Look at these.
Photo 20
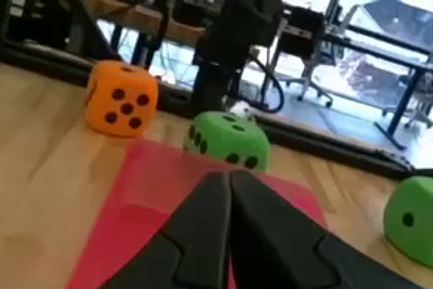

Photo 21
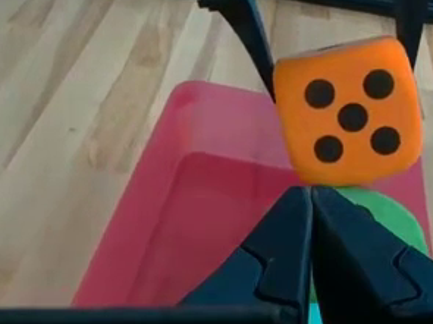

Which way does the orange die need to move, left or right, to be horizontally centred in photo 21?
left
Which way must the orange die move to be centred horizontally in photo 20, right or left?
right
